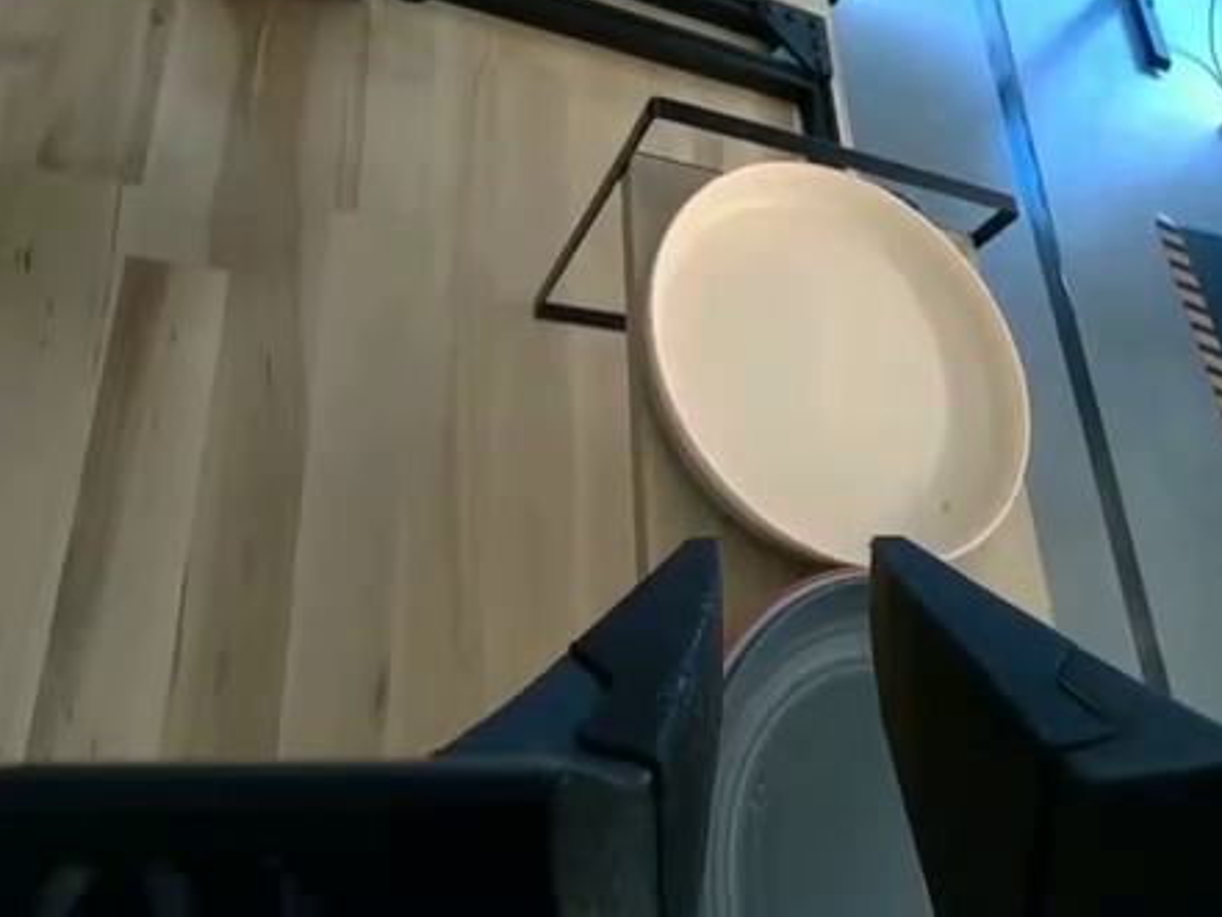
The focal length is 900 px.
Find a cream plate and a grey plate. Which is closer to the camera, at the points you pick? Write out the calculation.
Cream plate: pixel (838, 358), depth ≈ 40.5 cm
Grey plate: pixel (791, 710), depth ≈ 29.3 cm
Comparison: 29.3 < 40.5
Closer: grey plate
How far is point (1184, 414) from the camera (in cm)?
225.7
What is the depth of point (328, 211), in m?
0.48
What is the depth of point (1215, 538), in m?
2.12
